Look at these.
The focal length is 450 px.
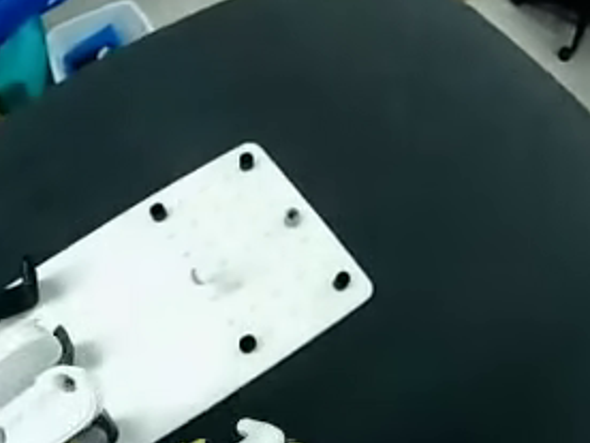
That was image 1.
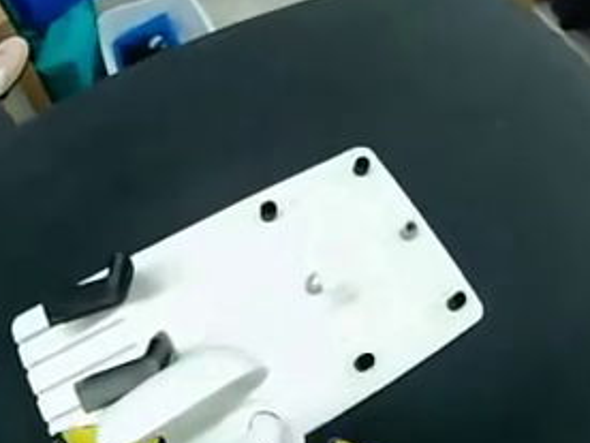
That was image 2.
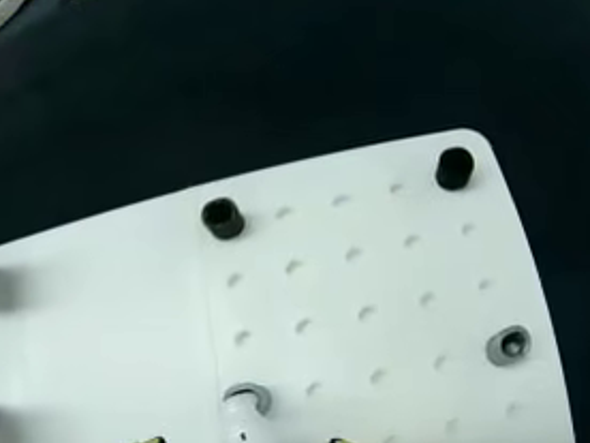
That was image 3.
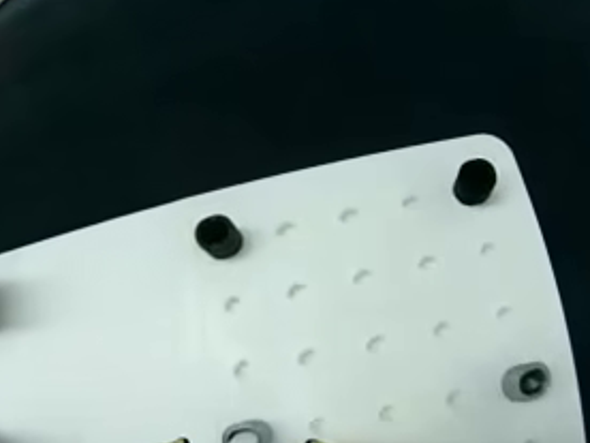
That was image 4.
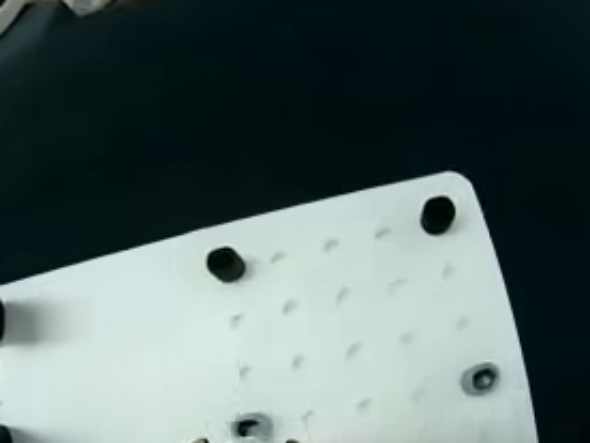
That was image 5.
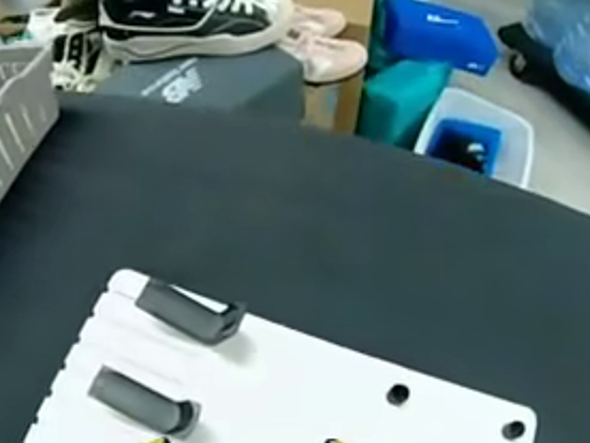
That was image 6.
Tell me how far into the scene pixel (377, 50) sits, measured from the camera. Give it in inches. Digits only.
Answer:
48.7
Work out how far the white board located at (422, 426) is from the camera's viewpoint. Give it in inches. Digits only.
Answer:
9.4
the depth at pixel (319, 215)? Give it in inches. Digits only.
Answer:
13.2
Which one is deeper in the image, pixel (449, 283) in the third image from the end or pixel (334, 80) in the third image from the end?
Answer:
pixel (334, 80) in the third image from the end
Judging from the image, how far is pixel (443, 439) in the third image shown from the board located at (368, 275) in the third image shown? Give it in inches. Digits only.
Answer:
2.2
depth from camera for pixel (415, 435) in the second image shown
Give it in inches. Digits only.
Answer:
10.4
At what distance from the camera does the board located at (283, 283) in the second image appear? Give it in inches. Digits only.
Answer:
11.6
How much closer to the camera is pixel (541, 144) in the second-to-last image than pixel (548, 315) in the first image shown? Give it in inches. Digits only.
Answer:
6.3
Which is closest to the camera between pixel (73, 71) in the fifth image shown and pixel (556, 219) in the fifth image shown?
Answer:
pixel (556, 219) in the fifth image shown
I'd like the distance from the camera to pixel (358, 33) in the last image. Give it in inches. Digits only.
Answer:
37.9
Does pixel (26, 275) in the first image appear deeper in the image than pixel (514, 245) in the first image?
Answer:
no
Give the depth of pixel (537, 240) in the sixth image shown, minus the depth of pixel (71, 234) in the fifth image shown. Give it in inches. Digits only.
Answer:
5.3
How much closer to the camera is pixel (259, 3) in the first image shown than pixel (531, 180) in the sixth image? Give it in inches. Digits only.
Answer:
37.7
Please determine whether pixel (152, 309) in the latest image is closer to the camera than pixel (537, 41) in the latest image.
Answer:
yes
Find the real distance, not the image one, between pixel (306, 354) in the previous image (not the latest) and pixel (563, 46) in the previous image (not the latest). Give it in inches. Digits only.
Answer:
8.1
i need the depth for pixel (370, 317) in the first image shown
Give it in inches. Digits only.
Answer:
12.6
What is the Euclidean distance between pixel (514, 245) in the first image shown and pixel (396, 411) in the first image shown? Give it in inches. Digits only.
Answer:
7.1
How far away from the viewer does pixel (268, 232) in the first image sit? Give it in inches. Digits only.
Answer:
13.2
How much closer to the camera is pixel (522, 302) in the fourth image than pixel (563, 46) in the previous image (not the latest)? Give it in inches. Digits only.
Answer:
3.0
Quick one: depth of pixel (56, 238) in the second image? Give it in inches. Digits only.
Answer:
12.0
